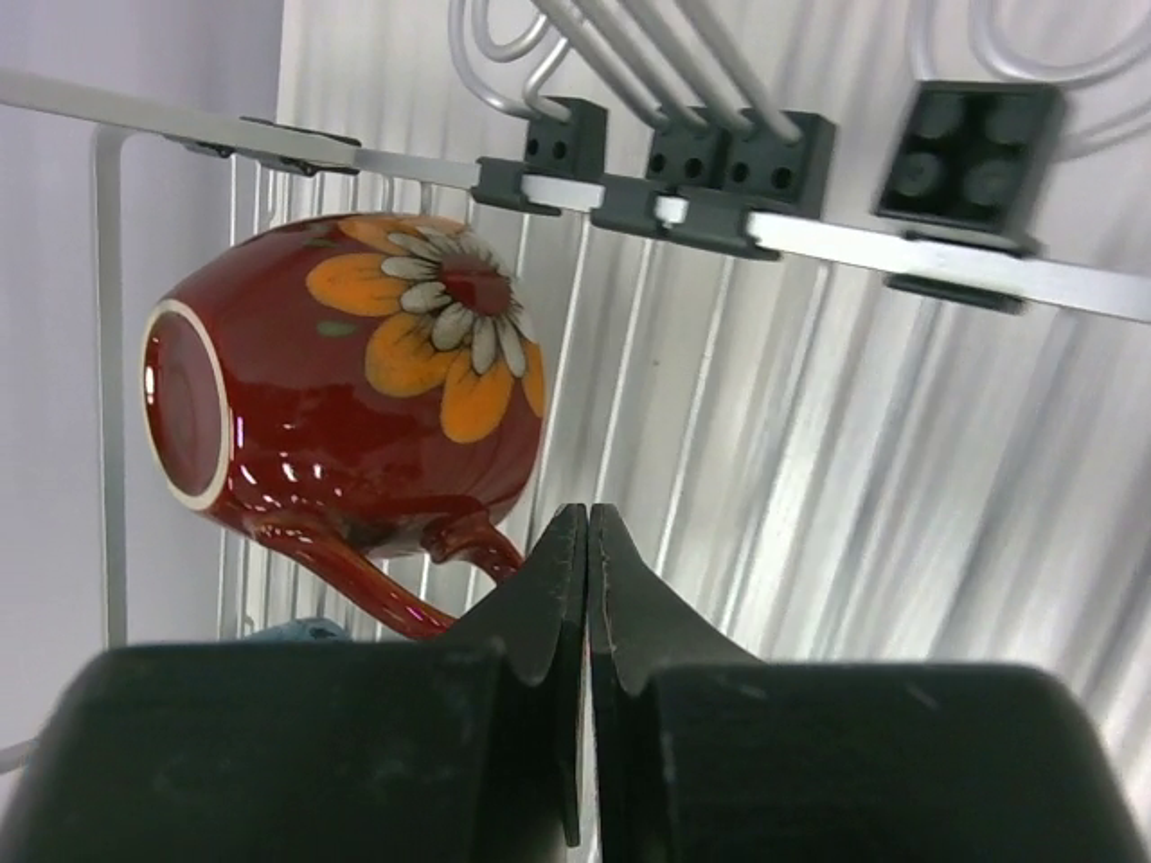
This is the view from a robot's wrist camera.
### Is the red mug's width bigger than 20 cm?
nope

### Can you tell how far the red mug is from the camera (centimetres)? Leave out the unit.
17.2

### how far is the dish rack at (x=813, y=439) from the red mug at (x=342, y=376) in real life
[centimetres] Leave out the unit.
13.0

